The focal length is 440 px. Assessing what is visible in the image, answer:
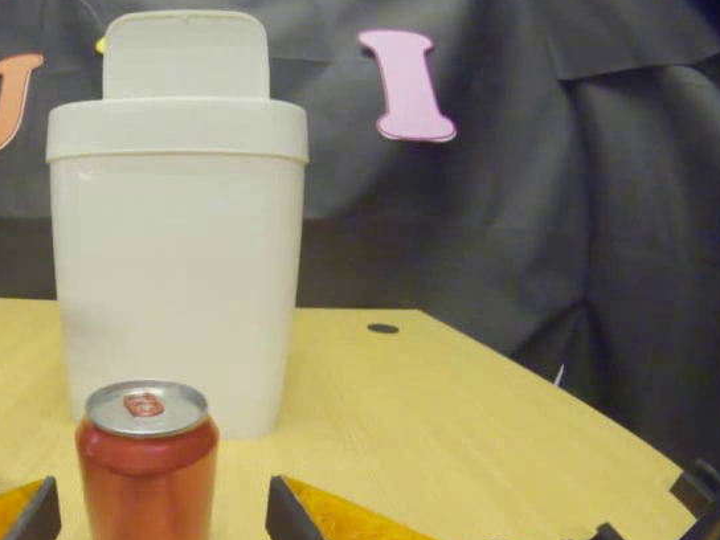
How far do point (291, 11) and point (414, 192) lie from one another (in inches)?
20.02

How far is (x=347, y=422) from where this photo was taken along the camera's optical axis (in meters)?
0.378

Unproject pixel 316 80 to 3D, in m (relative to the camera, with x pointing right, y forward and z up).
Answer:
(-0.047, 0.781, 0.429)

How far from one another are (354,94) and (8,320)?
2.634ft

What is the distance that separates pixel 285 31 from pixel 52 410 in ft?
2.892

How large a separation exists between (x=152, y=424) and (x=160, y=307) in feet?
0.531

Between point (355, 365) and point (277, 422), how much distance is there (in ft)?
0.623

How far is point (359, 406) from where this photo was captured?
416 mm

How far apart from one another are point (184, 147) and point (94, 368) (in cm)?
20.6

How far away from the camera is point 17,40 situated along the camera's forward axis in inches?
23.74

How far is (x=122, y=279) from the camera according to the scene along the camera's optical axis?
0.865ft

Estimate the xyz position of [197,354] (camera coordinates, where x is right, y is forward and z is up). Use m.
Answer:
(-0.121, 0.297, -0.073)

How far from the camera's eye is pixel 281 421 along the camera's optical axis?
365 mm

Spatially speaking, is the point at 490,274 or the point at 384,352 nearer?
the point at 384,352

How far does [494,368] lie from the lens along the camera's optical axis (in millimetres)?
577

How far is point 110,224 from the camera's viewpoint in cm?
25.2

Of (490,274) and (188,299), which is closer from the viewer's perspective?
(188,299)

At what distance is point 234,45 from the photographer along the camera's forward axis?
0.431m

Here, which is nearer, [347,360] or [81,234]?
[81,234]

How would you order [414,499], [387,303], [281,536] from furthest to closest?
[387,303] > [414,499] > [281,536]

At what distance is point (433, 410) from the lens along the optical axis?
0.426 m

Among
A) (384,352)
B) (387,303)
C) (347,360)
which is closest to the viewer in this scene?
(347,360)

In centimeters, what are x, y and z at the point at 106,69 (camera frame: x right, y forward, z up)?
(-26.3, 38.3, 28.2)
